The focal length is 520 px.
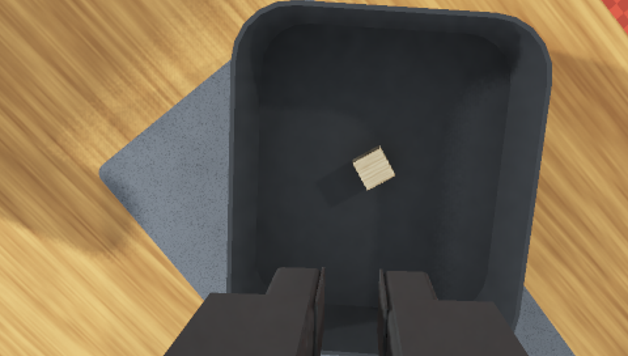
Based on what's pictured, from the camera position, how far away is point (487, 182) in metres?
0.411

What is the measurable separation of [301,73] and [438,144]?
4.81 inches

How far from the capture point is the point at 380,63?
40.6 cm

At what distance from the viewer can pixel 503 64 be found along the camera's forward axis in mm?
397

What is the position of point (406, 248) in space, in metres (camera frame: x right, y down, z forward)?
(0.077, 0.058, 0.426)

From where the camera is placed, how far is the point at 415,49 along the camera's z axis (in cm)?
40.2

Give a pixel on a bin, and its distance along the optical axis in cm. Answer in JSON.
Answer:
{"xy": [432, 131], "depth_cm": 41.0}

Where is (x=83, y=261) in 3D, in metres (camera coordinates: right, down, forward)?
(-0.198, 0.072, 0.459)

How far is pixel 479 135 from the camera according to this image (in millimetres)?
407

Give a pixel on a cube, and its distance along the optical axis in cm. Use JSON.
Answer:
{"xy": [373, 168], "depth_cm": 39.4}

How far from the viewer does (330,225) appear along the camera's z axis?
0.430 m

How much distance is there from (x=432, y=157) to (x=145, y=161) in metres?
0.234

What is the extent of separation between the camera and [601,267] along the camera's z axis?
1.365 feet

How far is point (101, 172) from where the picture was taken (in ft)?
1.458
